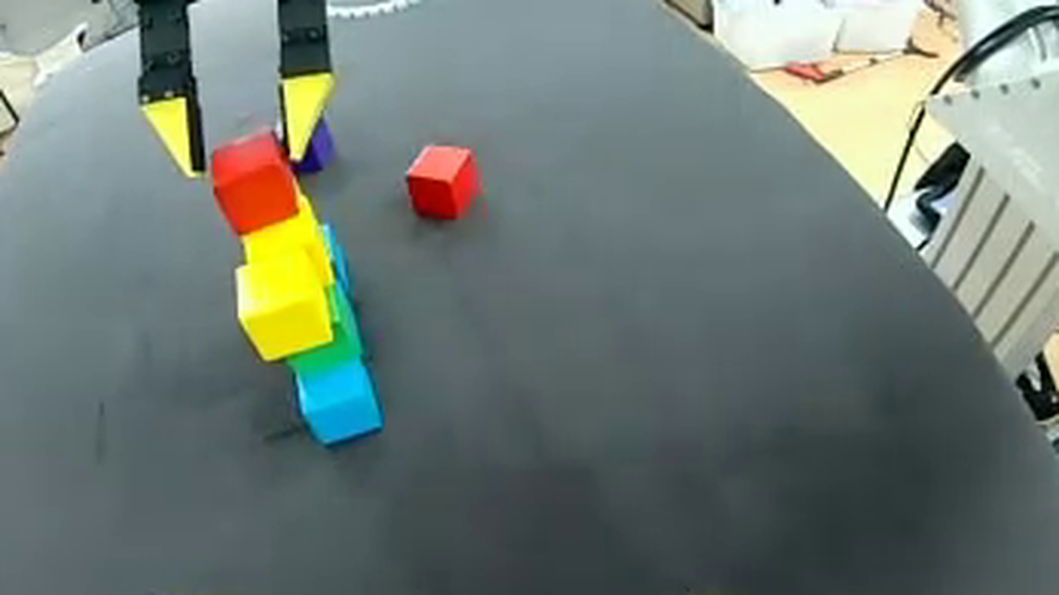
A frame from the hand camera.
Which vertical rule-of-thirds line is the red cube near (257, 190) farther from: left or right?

Right

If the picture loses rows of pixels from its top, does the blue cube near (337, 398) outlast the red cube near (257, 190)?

Yes

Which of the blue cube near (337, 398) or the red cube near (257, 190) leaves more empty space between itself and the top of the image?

The blue cube

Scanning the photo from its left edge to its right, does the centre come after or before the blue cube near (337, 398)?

After

